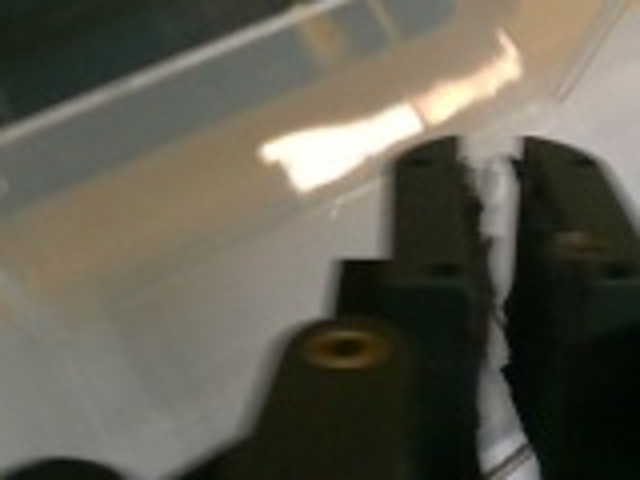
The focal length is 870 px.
Seen from the camera, the spot at (594, 162) lies at a depth of 10.5 centimeters.
Between the spot at (574, 30) and the spot at (86, 190), the one that lies farther from the camera is the spot at (574, 30).
Straight-line distance, the spot at (22, 106) to the spot at (538, 278): 14.5 centimeters.
The Euclidean distance from the spot at (594, 162) to the spot at (574, 30) measures 6.3 centimeters.
Measured in 3D, the distance from the spot at (602, 22) to the spot at (294, 194) is 7.5 centimeters.
Measured from the camera, the closer of the spot at (602, 22) and the spot at (22, 106) is the spot at (602, 22).
The camera sees the spot at (294, 194) at a depth of 19.3 centimeters.
